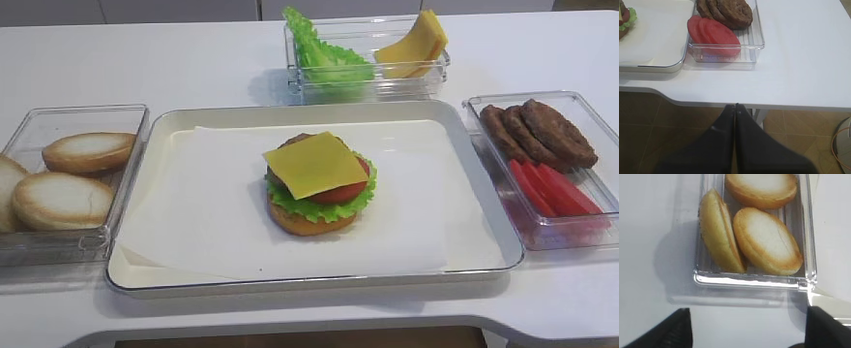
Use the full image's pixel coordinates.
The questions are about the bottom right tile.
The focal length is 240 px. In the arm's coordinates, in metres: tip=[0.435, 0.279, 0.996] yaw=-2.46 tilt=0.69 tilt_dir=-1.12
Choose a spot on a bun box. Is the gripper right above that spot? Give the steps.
Bun box: pixel (755, 272)
Going straight down, the gripper lands at: (719, 344)
Offset right in the image ≈ 0.034 m
Offset up in the image ≈ 0.073 m
Image right, in the arm's axes = (cos(yaw), sin(yaw)) = (cos(-2.46), sin(-2.46)) = (-0.777, -0.630)
Image up, in the arm's axes = (-sin(yaw), cos(yaw)) = (0.630, -0.777)
Move = offset right × image right + offset up × image up = 0.034 × (-0.777, -0.630) + 0.073 × (0.630, -0.777) = (0.020, -0.078) m
Goal = tip + move = (0.435, 0.279) + (0.020, -0.078) = (0.455, 0.201) m
Length of the move = √(0.020² + (-0.078)²) = 0.081 m
Lined up (within 0.02 m)? 0.081 ≥ 0.02, so no
